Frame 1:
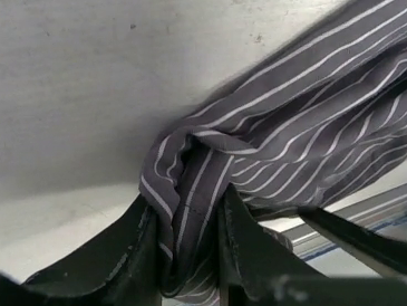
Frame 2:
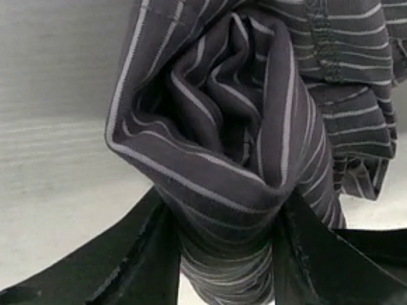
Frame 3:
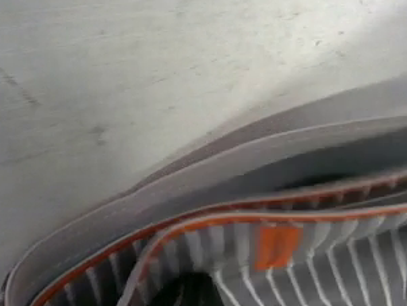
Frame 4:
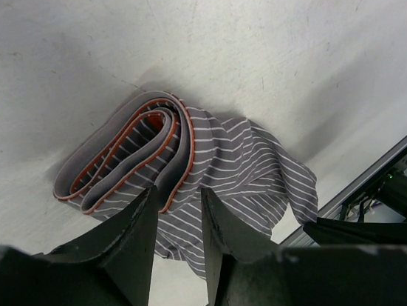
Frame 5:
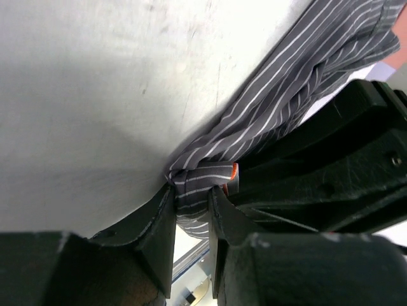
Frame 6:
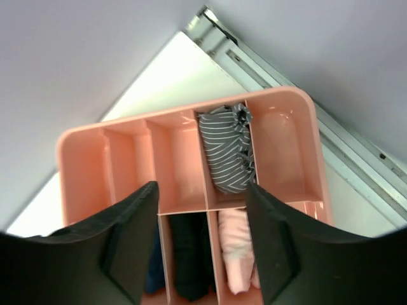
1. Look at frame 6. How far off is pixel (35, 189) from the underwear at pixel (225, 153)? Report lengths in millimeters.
337
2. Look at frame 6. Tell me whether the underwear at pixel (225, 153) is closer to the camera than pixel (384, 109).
no
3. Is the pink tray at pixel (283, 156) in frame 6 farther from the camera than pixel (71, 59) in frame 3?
yes
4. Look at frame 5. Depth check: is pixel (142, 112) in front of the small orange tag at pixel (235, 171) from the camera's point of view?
yes
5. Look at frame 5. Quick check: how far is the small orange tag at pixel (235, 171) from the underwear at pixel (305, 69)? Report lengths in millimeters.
77
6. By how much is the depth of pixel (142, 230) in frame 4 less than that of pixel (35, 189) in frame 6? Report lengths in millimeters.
317
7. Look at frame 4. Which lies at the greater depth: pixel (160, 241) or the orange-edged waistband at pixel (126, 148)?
pixel (160, 241)
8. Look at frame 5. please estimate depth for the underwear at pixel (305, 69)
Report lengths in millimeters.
153
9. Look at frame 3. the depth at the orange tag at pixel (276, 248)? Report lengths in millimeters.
146
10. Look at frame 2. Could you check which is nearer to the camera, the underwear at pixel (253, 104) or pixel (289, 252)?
pixel (289, 252)
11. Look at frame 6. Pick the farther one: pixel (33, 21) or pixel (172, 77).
pixel (172, 77)
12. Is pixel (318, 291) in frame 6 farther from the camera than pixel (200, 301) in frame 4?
no
